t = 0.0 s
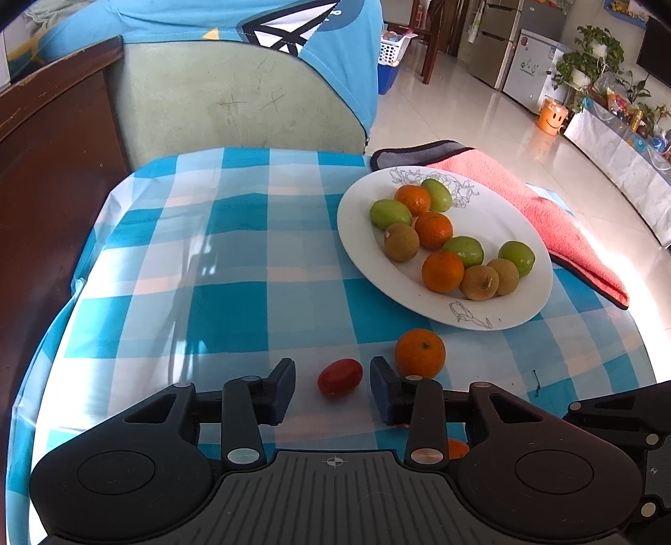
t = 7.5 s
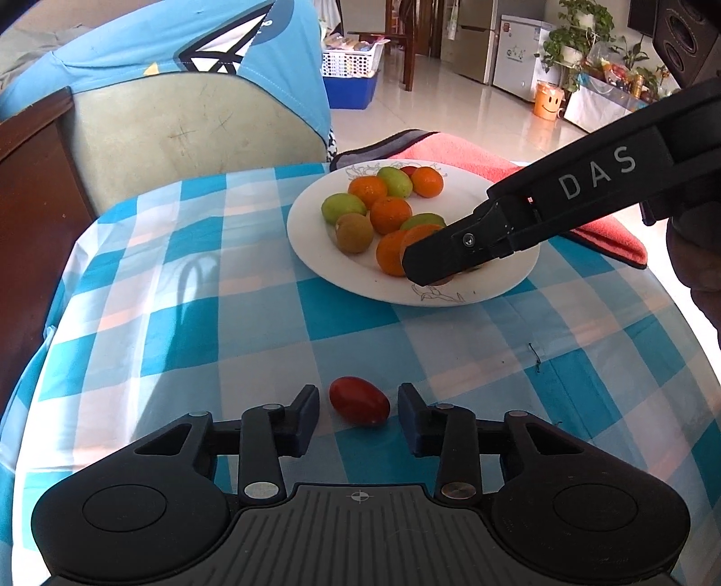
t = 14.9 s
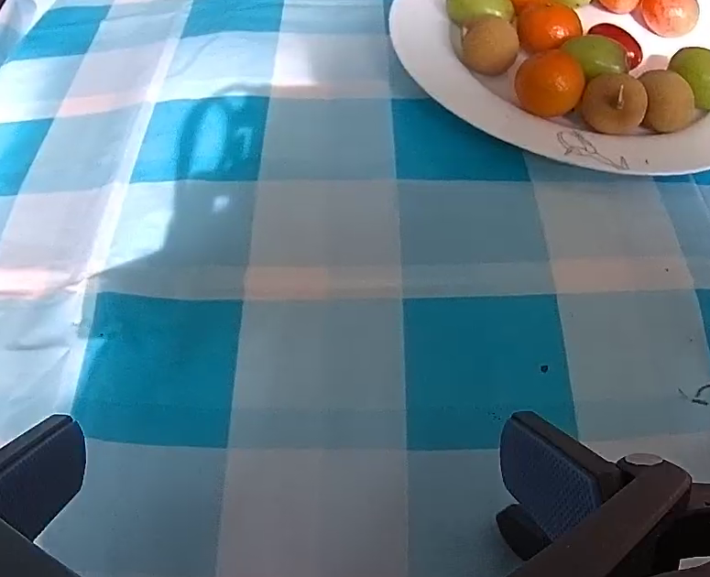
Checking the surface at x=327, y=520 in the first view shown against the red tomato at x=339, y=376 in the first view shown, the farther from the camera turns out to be the red tomato at x=339, y=376 in the first view shown.
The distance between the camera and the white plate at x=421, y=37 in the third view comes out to 32 centimeters.
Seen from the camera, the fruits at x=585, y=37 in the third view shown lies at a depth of 29 centimeters.
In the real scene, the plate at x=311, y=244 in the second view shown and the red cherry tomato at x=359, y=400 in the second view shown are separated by 13 centimeters, point to point.
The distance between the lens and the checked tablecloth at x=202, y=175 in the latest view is 28 centimeters.
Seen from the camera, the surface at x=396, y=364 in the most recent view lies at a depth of 23 centimeters.
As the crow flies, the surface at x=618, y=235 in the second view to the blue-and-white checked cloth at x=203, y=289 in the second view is 37 centimeters.
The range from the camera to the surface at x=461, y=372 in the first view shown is 19 centimeters.
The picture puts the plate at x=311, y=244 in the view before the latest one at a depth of 24 centimeters.
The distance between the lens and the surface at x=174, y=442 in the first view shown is 6 centimeters.
